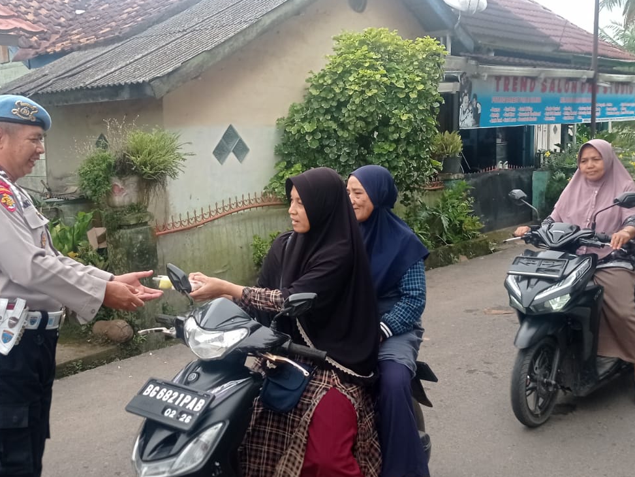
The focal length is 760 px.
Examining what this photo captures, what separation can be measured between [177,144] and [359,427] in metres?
5.29

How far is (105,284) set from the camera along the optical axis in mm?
2651

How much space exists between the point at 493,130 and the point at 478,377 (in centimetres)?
963

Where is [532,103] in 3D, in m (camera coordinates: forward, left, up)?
(12.63, -3.53, 2.22)

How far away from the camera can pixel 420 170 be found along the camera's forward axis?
9.38 meters

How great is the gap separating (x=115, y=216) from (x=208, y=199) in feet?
5.95

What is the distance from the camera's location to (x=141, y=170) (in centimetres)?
666

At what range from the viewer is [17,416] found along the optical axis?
2.53 m

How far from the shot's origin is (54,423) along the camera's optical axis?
468cm

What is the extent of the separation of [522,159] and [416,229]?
227 inches

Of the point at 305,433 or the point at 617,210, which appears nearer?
the point at 305,433

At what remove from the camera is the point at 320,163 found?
895 centimetres

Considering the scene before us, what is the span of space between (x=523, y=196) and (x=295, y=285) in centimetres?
248

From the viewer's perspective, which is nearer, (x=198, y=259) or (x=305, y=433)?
(x=305, y=433)

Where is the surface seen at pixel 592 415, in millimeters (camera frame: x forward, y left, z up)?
(4645, -1641, -1054)

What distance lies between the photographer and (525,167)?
1308 centimetres

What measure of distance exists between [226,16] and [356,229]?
6.68 meters

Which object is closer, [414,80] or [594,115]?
[414,80]

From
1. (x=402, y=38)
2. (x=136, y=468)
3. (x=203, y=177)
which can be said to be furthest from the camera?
(x=402, y=38)

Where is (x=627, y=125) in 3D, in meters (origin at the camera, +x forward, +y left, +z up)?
(19.82, -7.91, 2.89)

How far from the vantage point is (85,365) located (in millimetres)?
5834

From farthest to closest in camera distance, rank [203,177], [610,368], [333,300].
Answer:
[203,177] → [610,368] → [333,300]

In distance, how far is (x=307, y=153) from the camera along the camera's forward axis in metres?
8.93
